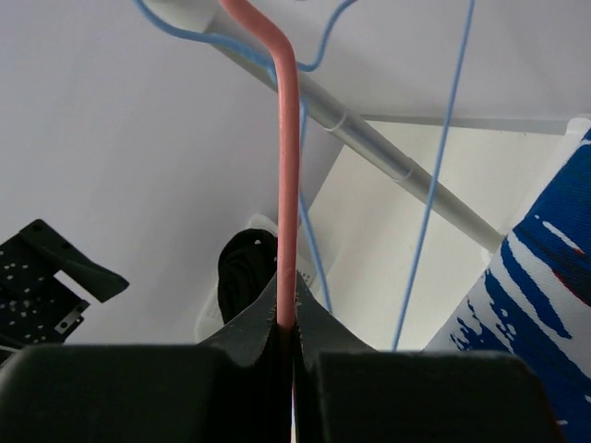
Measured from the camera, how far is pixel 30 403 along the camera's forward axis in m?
0.03

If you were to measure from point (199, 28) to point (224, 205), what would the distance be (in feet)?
2.33

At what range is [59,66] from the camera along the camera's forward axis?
673 millimetres

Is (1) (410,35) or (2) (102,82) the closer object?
(1) (410,35)

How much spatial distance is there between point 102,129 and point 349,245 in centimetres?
55.4

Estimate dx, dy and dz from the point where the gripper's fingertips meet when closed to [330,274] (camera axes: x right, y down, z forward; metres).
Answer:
(0.073, 0.080, 0.580)

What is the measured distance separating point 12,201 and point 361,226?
2.262 feet

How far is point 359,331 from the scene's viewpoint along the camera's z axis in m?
0.61

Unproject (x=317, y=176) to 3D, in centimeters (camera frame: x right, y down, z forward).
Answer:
(5.7, -12.6, 95.7)

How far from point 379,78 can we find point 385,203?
8.80 inches

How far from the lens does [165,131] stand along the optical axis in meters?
0.78

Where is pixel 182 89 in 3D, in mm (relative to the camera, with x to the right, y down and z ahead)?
(-241, -289, 768)

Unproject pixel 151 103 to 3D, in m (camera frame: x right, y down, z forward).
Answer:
(-0.301, -0.253, 0.753)

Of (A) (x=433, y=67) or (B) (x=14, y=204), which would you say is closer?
(A) (x=433, y=67)

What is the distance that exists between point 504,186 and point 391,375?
545mm

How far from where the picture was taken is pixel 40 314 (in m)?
0.33

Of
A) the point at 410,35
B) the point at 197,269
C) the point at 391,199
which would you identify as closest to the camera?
the point at 410,35

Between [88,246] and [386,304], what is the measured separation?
639 mm

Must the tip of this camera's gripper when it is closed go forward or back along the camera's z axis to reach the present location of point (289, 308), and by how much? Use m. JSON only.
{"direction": "back", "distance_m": 0.051}

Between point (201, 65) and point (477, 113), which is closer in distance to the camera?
point (477, 113)

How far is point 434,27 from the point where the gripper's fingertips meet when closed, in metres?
0.42

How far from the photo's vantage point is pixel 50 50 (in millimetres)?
660

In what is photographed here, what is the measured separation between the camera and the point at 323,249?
779 mm

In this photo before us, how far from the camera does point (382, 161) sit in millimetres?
279

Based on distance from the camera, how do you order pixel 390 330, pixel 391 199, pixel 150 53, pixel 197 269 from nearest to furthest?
1. pixel 390 330
2. pixel 391 199
3. pixel 150 53
4. pixel 197 269

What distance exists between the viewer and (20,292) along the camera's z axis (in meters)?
0.32

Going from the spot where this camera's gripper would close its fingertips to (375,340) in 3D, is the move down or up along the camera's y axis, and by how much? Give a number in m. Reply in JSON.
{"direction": "down", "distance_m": 0.164}
